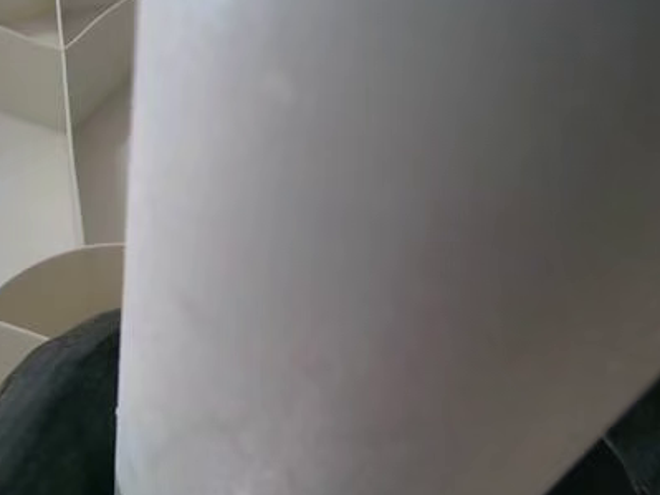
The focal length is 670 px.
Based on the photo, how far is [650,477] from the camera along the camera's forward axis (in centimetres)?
6.8

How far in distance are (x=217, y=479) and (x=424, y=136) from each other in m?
0.034

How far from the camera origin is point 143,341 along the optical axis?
56 mm

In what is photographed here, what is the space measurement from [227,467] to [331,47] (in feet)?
0.117

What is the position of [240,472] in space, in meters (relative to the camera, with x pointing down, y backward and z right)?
(0.019, -0.056, -0.008)

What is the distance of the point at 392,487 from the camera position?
5.6 centimetres

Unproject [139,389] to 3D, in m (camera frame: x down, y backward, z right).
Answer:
(0.013, -0.059, -0.017)

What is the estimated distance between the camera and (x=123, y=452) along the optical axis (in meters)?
0.065

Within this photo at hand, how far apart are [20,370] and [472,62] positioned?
0.177 feet

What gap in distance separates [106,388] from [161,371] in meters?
0.014

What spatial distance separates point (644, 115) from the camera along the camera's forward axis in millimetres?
43

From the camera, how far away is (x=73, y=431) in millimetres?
63

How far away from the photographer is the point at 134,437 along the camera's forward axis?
0.062 meters

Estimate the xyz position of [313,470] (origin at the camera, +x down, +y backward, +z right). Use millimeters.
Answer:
(19, -55, -1)

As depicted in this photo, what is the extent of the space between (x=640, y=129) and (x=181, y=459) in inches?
1.77

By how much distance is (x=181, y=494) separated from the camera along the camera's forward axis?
60 mm

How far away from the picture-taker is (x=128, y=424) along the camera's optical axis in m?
0.062
